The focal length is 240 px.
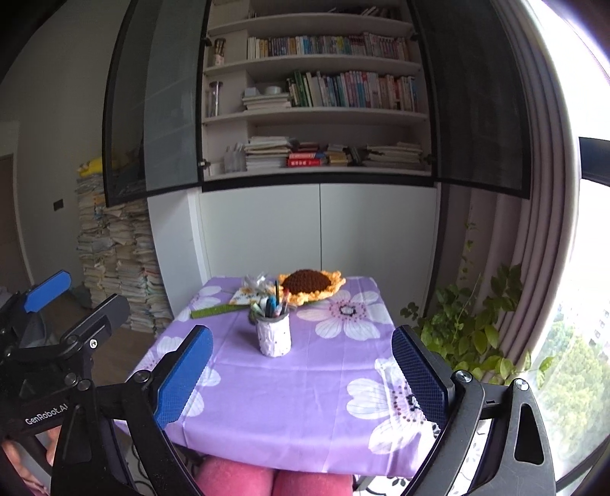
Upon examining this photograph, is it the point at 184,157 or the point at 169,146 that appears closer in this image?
the point at 169,146

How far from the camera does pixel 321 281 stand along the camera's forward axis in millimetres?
628

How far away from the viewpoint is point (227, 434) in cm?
28.2

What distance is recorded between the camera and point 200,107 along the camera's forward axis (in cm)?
78.7

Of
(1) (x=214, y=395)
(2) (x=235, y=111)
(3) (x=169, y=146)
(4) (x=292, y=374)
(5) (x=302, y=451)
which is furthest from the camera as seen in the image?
(2) (x=235, y=111)

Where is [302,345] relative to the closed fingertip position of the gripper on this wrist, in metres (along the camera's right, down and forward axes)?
(-0.004, 0.149, 0.366)

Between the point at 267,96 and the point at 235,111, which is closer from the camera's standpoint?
the point at 267,96

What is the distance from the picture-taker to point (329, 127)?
42.72 inches

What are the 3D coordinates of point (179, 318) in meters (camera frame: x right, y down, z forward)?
(-0.346, 0.162, 0.579)

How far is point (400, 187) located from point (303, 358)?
0.77m

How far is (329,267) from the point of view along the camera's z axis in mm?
1019

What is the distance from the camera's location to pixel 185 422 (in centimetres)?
28.9

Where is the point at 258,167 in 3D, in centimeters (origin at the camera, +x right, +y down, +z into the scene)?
(-19.0, -39.6, 93.2)

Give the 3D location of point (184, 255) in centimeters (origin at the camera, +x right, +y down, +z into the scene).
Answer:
(-53.1, -2.5, 95.5)

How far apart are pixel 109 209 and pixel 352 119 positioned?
1392mm

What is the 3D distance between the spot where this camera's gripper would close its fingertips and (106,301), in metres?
0.12

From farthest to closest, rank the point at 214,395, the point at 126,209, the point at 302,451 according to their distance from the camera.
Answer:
the point at 126,209, the point at 214,395, the point at 302,451

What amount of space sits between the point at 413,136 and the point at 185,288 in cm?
135.4

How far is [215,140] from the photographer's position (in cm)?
91.6

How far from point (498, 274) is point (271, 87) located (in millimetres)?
1215

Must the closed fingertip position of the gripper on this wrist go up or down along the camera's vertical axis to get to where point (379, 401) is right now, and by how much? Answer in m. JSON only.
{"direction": "down", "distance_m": 0.204}

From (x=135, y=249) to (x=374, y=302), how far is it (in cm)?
120.6

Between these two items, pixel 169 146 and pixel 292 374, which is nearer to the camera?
pixel 292 374

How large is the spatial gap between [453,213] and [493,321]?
52.4 centimetres

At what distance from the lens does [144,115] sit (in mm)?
505

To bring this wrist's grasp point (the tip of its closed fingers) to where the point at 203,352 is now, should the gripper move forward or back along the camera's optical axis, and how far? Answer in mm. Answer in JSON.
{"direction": "back", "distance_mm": 28}

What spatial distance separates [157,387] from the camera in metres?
0.06
